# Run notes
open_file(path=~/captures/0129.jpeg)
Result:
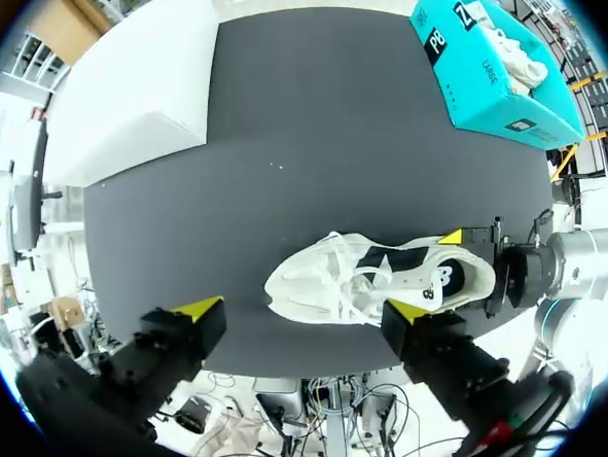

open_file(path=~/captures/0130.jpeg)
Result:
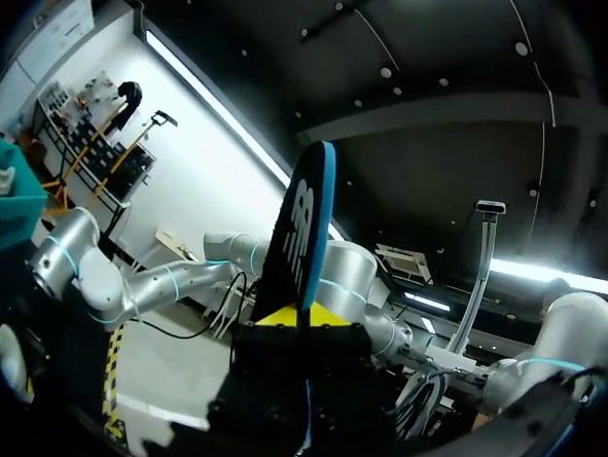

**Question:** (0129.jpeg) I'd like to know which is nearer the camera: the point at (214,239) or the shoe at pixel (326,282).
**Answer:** The shoe at pixel (326,282)

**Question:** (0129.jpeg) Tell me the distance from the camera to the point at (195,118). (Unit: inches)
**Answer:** 9.9 inches

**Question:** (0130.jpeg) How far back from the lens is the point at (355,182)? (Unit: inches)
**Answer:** 138.1 inches

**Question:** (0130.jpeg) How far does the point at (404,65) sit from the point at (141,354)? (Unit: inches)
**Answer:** 136.9 inches

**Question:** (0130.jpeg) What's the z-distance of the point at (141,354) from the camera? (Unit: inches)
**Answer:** 45.1 inches

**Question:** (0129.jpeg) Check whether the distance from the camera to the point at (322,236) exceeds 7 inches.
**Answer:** Yes

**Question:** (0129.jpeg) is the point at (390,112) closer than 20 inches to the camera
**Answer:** Yes

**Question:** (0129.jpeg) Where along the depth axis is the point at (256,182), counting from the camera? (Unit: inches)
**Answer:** 11.6 inches

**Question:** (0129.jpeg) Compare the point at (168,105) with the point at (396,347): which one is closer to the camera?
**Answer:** The point at (396,347)

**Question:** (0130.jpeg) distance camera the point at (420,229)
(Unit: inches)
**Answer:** 133.2 inches

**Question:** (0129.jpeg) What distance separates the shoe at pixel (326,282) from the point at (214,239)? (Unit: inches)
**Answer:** 7.0 inches

